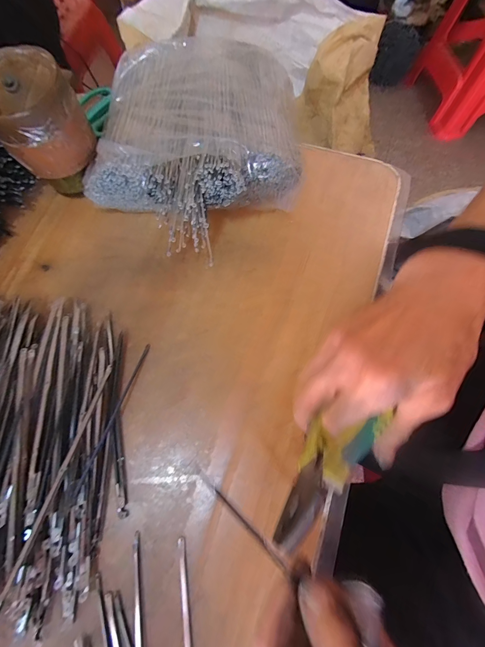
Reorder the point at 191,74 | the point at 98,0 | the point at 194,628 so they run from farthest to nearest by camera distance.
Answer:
the point at 98,0 > the point at 191,74 > the point at 194,628

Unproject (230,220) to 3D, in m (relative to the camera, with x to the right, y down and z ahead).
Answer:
(-0.014, -0.118, 0.329)

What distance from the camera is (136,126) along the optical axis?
0.972 feet

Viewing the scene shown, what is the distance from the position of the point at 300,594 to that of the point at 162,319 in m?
0.239

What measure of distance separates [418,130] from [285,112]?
1241 millimetres

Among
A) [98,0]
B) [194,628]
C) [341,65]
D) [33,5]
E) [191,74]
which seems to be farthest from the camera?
[98,0]

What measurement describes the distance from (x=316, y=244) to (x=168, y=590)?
0.348 meters

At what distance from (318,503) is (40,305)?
32.0cm

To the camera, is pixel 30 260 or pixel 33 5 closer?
pixel 30 260

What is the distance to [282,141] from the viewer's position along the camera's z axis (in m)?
0.284

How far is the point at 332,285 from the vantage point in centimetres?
30.5

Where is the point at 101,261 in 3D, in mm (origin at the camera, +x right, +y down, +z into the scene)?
(-159, -70, 322)

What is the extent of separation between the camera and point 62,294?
30.8cm

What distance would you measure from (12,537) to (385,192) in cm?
48.0

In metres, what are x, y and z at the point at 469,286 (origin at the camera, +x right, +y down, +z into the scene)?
(0.144, -0.023, 0.181)

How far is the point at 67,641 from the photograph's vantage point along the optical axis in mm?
218

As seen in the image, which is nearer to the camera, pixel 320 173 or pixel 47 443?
pixel 47 443

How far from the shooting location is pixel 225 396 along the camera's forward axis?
0.272 m

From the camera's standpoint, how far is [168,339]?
0.953 feet

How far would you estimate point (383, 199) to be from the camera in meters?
0.339

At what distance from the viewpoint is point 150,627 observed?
0.219 meters

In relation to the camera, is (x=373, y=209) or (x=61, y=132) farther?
(x=373, y=209)

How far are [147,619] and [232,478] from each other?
11.7 centimetres
